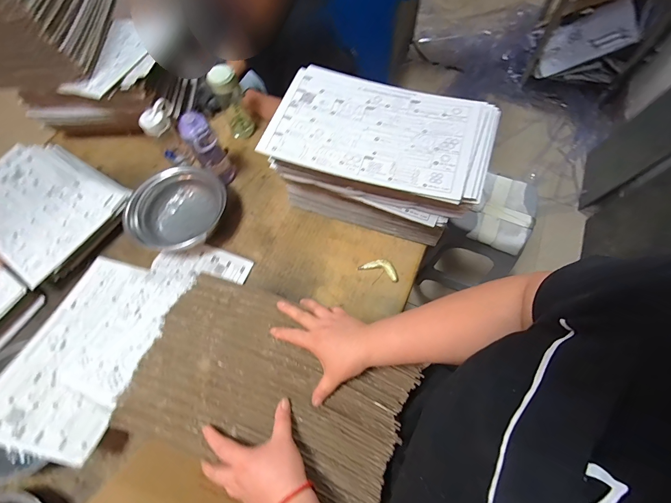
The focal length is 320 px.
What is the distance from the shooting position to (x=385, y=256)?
2.649 ft

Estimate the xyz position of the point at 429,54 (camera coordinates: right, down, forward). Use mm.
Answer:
(675, -1415, 2296)

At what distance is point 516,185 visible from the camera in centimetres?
115.9

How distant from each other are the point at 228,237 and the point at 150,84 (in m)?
0.445

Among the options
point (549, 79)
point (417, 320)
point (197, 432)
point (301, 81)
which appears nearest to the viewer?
point (417, 320)

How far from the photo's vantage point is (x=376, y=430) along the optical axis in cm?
44.5

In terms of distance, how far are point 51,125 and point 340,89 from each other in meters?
0.909

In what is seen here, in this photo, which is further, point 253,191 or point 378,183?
point 253,191

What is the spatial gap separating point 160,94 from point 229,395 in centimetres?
81.3

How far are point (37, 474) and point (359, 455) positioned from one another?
2.276ft

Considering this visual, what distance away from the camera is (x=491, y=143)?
2.034ft

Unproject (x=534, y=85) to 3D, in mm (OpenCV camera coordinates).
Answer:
(1198, -1002, 1932)

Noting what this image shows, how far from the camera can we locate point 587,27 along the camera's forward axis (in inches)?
69.89

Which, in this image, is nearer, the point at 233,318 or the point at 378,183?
the point at 233,318

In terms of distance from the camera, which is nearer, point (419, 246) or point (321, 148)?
point (321, 148)

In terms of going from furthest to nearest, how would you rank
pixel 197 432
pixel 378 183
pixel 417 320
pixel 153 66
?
pixel 153 66 > pixel 378 183 > pixel 197 432 > pixel 417 320

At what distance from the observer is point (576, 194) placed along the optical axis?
168.3 cm

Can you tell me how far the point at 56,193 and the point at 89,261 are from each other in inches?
8.44

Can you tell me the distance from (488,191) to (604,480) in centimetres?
109.7

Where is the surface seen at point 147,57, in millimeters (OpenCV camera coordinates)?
(-462, -479, 788)

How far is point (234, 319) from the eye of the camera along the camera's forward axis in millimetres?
513

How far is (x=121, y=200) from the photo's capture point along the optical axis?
2.783 ft

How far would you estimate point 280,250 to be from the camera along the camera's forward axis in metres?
0.844
